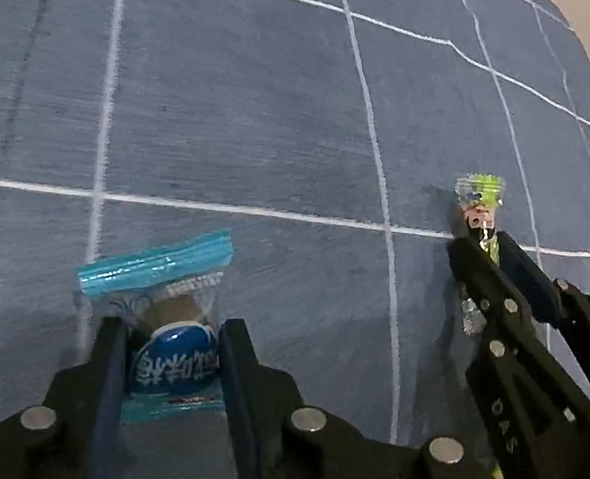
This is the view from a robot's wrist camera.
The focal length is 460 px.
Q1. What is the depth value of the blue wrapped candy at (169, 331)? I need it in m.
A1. About 0.107 m

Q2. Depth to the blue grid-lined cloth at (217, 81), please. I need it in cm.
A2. About 18.8 cm

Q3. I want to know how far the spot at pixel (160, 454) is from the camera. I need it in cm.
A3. About 14.0 cm

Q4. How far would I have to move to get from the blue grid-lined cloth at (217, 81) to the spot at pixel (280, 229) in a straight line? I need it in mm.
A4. About 70 mm

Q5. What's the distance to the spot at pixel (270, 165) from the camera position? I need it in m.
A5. About 0.188 m

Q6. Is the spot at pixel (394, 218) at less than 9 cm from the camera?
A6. No

